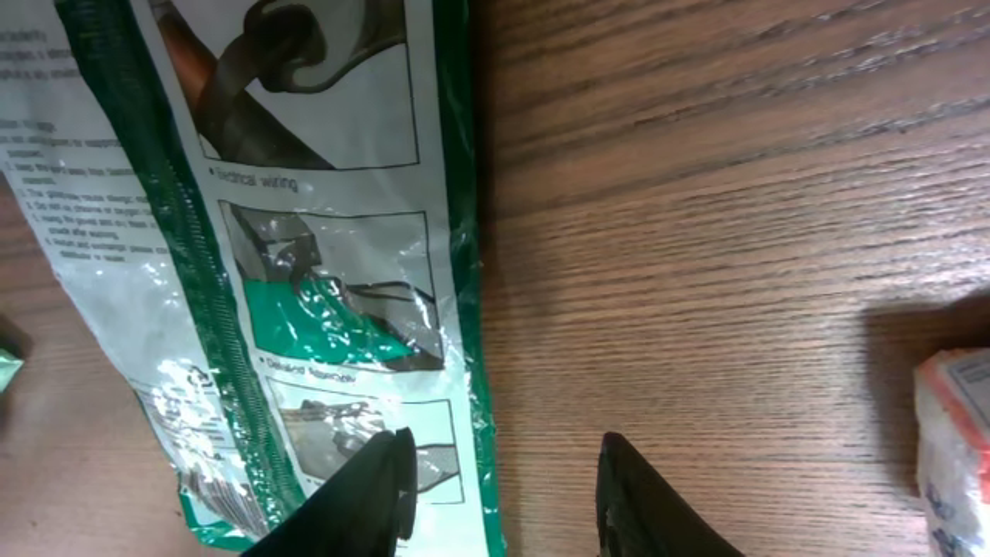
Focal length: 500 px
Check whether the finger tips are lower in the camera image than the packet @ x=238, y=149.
yes
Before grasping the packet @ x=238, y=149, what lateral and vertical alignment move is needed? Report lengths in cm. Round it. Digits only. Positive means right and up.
(-5, +5)
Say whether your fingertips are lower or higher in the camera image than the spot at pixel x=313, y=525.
higher
